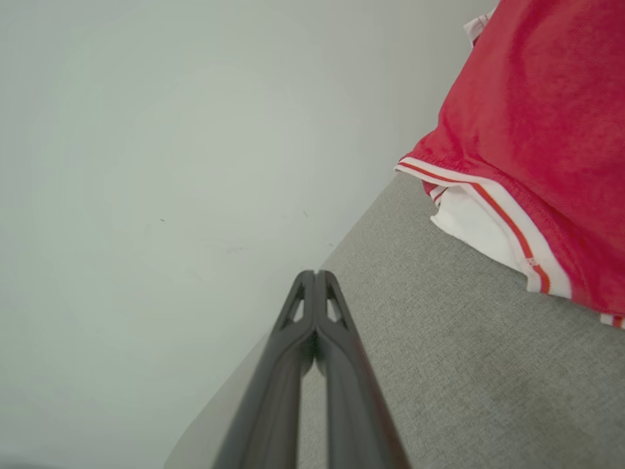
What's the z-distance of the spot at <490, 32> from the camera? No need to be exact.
About 8in
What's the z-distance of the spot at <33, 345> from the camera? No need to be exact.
About 31in
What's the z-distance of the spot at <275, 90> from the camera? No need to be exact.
About 24in
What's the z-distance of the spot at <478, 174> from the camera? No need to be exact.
About 8in
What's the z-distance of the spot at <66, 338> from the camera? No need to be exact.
About 31in
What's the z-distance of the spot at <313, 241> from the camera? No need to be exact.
About 29in
